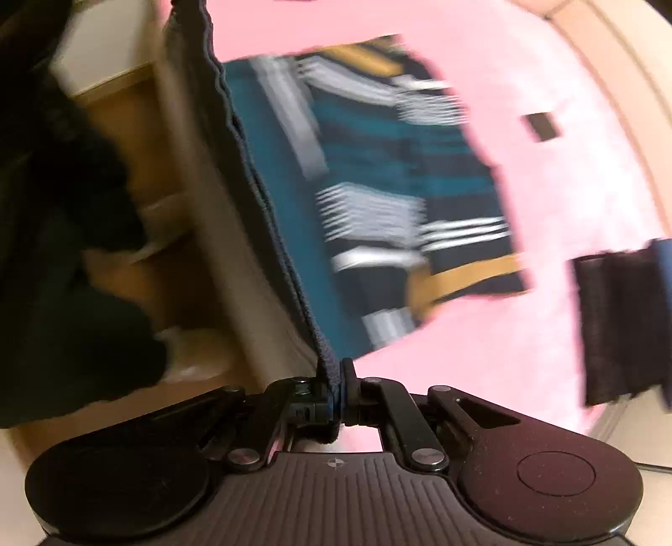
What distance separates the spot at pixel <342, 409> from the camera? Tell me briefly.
Somewhere near 9.1 cm.

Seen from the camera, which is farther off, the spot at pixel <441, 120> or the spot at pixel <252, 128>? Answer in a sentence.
The spot at pixel <441, 120> is farther.

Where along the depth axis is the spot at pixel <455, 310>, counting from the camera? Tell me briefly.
Estimated at 40.7 cm.

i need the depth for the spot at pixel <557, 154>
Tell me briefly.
58.5 cm or so.

